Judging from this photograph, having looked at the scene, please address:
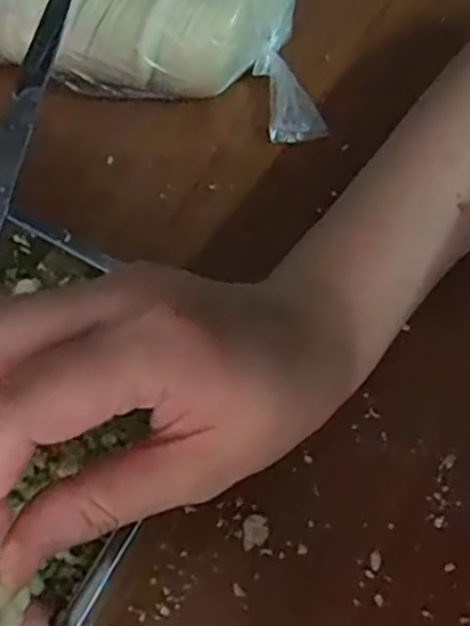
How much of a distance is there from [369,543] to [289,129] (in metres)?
0.194

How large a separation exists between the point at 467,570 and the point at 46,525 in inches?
6.43

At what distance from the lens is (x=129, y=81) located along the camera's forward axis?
34.4 cm

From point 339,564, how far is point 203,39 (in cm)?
23.7

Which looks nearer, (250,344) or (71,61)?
(250,344)

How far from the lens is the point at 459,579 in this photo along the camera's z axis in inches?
10.72

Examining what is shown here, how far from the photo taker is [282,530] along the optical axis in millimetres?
280

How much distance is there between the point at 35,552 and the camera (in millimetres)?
196

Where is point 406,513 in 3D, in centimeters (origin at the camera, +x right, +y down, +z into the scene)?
(6.8, 7.8, 28.1)

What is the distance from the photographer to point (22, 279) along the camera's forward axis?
31.3 cm

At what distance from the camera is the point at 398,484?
0.285 meters

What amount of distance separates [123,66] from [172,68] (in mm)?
24

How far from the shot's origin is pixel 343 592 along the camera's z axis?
0.272m

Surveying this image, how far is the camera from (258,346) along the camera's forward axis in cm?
20.9

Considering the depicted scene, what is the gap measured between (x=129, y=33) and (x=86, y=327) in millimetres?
191

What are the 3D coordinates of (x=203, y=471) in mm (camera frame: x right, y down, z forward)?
(-9, 46, 212)

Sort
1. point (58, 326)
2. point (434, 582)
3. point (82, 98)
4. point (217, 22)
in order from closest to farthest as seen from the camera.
point (58, 326)
point (434, 582)
point (217, 22)
point (82, 98)

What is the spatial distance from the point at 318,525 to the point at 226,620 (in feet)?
0.156

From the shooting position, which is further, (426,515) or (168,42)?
(168,42)

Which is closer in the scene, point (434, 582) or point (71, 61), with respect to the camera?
point (434, 582)

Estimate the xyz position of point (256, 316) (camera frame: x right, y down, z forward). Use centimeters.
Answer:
(0.7, 0.1, 21.7)

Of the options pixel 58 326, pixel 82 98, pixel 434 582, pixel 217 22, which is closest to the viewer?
pixel 58 326

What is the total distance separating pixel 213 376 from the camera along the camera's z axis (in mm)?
194
